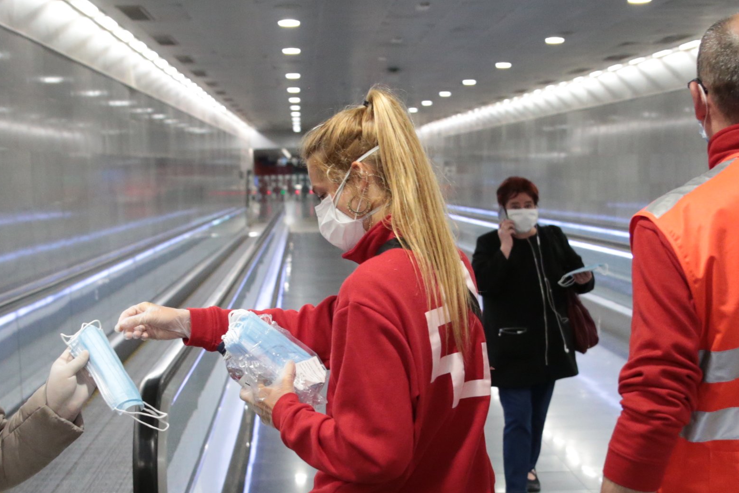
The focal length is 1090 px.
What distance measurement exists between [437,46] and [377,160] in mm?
15578

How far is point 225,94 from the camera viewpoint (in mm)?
28321

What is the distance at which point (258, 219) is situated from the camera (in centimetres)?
4668

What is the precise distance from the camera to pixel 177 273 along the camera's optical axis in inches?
752

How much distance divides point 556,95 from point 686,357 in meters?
25.5

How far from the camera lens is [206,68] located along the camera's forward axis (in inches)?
823

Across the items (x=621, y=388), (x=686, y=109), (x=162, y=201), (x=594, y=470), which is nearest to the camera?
(x=621, y=388)

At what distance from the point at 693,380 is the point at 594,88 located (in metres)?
22.4

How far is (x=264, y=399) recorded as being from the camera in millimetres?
2169

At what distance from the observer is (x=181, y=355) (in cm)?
481

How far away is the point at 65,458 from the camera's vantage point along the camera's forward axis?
7207mm

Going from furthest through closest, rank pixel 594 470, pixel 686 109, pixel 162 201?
1. pixel 162 201
2. pixel 686 109
3. pixel 594 470

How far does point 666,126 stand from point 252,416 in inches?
567

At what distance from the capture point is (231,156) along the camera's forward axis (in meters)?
42.3

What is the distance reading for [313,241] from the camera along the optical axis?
98.6 feet

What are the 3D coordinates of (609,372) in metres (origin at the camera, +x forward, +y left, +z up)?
(9.88, -2.20, -1.16)

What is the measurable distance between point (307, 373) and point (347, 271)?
17.9m

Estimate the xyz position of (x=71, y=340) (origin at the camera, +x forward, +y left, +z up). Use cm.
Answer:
(230, 63, -20)

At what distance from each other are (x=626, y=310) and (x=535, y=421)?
764 cm

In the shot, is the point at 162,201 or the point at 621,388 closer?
the point at 621,388

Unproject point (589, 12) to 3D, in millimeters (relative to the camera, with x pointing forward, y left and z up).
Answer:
(13682, -2701, 2821)

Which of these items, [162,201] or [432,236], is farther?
[162,201]
